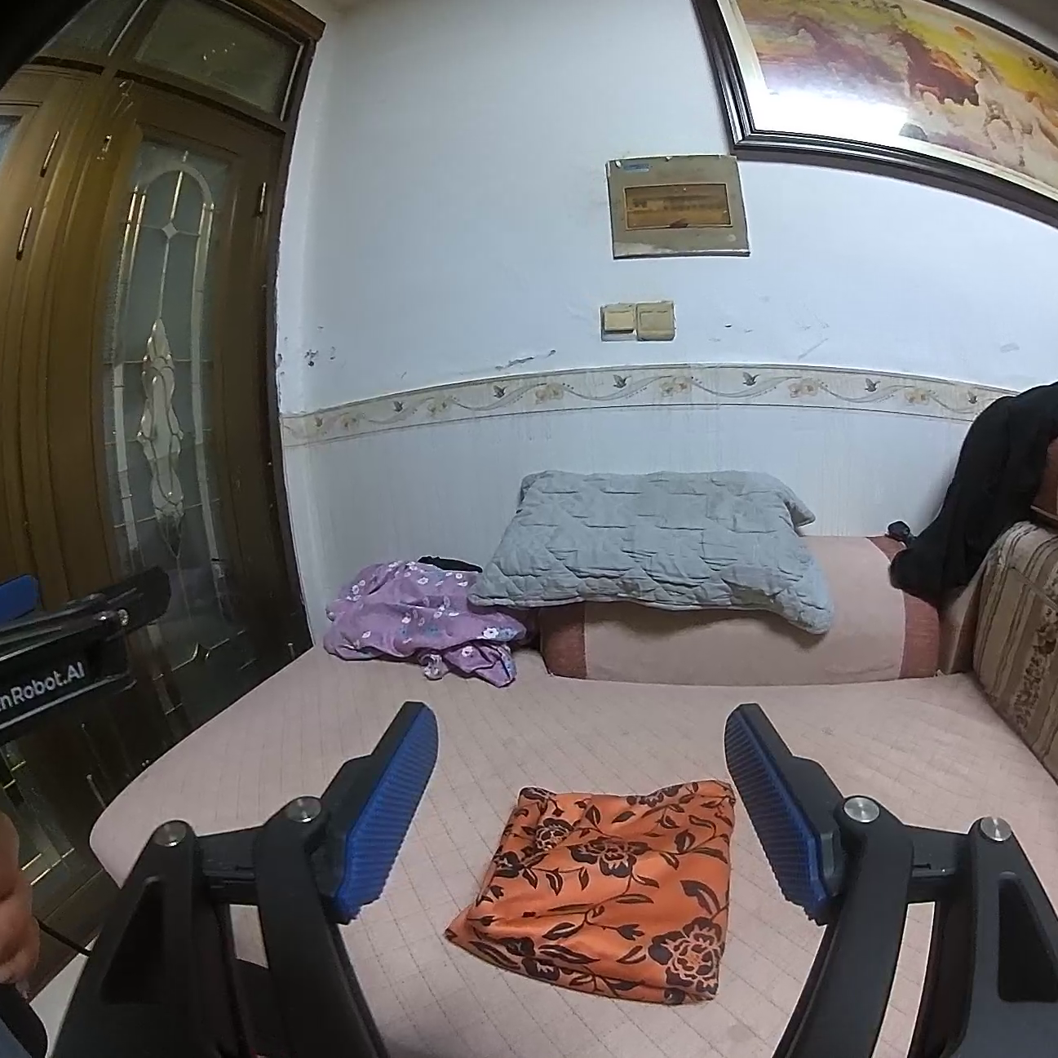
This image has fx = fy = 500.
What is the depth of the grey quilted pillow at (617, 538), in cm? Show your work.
Real size ≈ 59.3 cm
Endpoints: (506, 529), (811, 555)
Size in the image = √((811 − 506)² + (555 − 529)²) = 306 px
Distance = focal length × real size / size in the image = 500 × 59.3 / 306 = 96.9 cm
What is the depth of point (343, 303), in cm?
123.6
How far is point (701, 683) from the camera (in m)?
0.911
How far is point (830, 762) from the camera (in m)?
0.623
